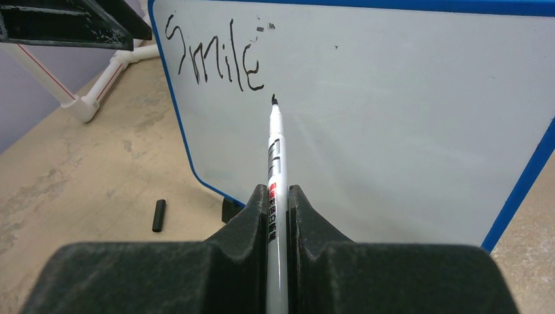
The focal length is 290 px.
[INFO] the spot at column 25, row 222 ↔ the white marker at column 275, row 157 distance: 47.7 cm
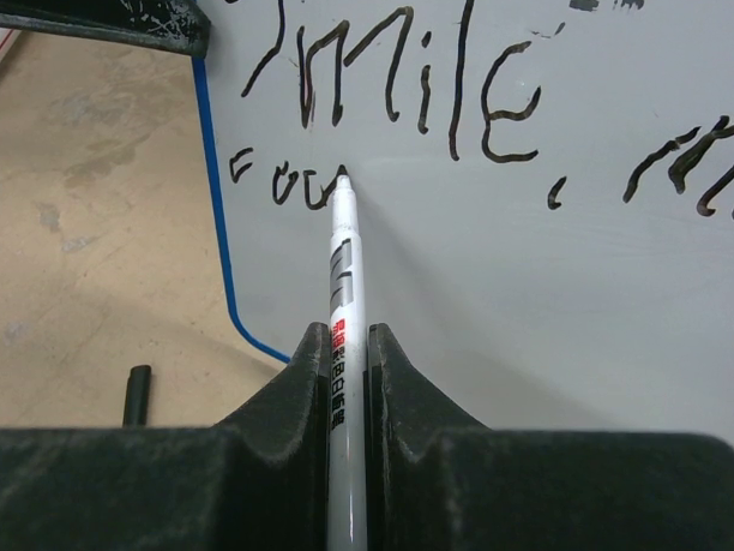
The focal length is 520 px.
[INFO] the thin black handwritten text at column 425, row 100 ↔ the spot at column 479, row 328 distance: 8.5 cm
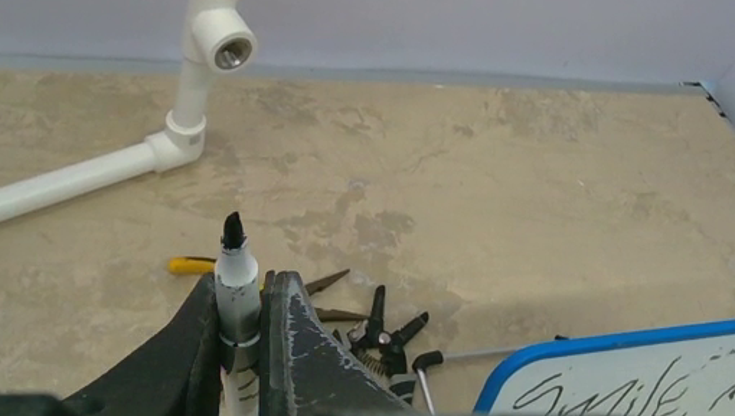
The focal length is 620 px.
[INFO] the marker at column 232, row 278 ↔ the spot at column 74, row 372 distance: 35.2 cm
